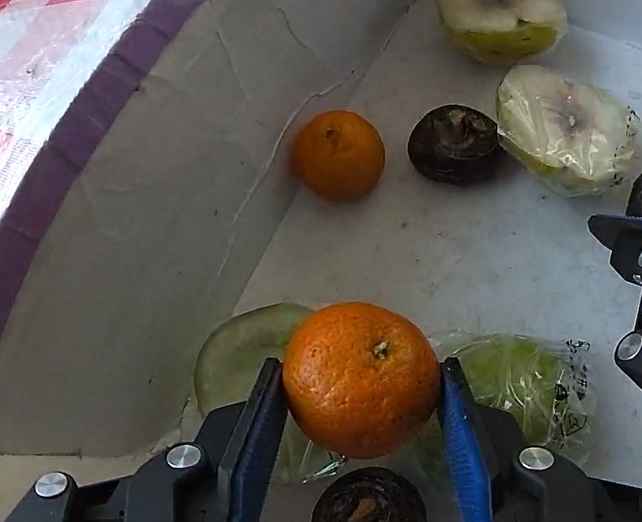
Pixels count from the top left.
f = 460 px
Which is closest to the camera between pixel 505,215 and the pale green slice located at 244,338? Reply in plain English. That would be the pale green slice located at 244,338.
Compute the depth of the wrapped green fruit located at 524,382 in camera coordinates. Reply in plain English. Roughly 12.4 cm from the viewpoint.
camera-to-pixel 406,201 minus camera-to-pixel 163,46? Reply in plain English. About 7.7 cm further away.
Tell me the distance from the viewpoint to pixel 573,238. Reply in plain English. 16.6 cm, roughly.
